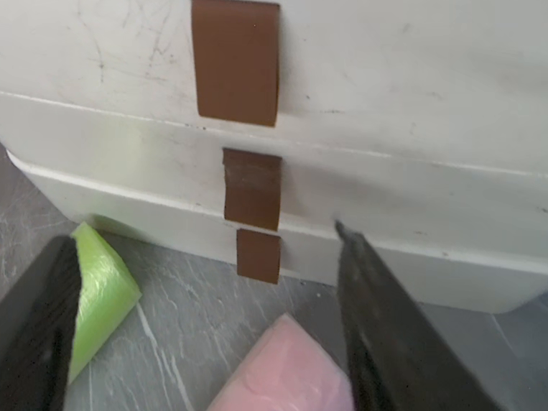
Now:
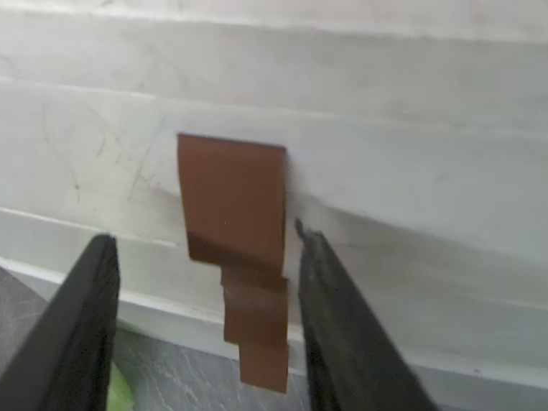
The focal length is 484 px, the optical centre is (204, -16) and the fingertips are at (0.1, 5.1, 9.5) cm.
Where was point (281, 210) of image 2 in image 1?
[275, 71]
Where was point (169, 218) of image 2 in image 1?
[180, 94]
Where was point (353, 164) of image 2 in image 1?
[334, 20]
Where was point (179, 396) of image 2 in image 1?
[182, 293]
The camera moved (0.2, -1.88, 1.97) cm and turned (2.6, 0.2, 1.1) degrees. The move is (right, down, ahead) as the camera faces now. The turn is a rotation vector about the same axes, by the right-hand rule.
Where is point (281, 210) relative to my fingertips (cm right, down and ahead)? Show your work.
Match in image 1: (275, 71)
Lens distortion: small
With the camera's turn undone = (275, 71) rotated by (-2.6, -0.2, -1.1) degrees = (276, 92)
Disparity in y = 92 - 210 = -118 px
Pixels from centre = 92 - (-16) = 108 px
Depth = (focal length · move down - pixels from centre · move ahead) / disparity = (484 · (-1.88) - 108 · 1.97) / (-118) = (-909.92 - 212.76) / (-118) = -1122.68 / (-118) = 9.5 cm
Right of the camera ≈ 1.5 cm
Down from the camera ≈ 4.1 cm
Offset = (right, down, depth) - fingertips = (1.5, 4.1, 9.5) - (0.1, 5.1, 9.5) = (1.4, -1.0, 0.0) cm
Between the fingers? yes
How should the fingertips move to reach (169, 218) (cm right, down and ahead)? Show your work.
Match in image 1: (180, 94)
Lens distortion: small
With the camera's turn undone = (180, 94) rotated by (-2.6, -0.2, -1.1) degrees = (180, 118)
Disparity in y = 118 - 218 = -100 px
Pixels from centre = 118 - (-16) = 134 px
Depth = (focal length · move down - pixels from centre · move ahead) / disparity = (484 · (-1.88) - 134 · 1.97) / (-100) = (-909.92 - 263.98) / (-100) = -1173.9 / (-100) = 11.7 cm
Right of the camera ≈ -0.8 cm
Down from the camera ≈ 5.3 cm
Offset = (right, down, depth) - fingertips = (-0.8, 5.3, 11.7) - (0.1, 5.1, 9.5) = (-0.9, 0.2, 2.2) cm
Between the fingers? no
